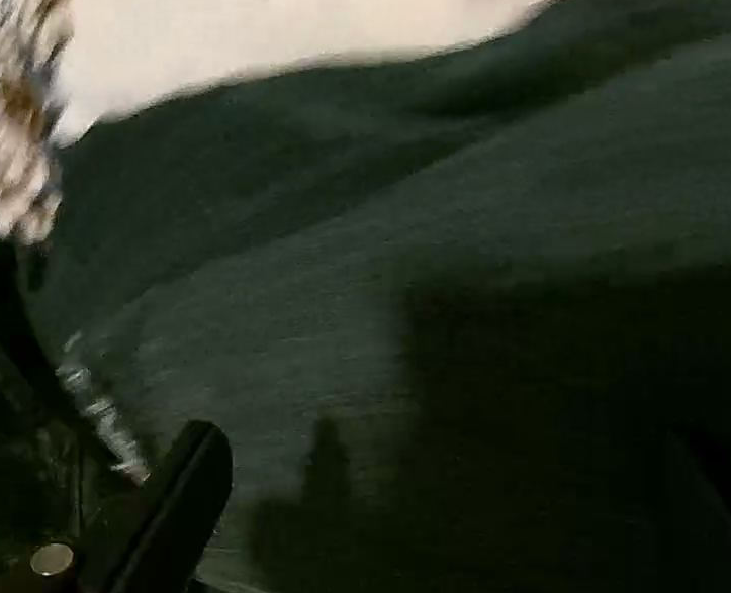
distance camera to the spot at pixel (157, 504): 4 inches
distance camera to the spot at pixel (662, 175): 4 inches
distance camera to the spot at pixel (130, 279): 8 inches
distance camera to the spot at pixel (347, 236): 6 inches
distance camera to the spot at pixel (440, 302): 5 inches
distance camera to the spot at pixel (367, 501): 6 inches
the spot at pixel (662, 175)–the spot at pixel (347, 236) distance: 3 inches
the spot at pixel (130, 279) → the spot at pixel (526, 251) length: 6 inches
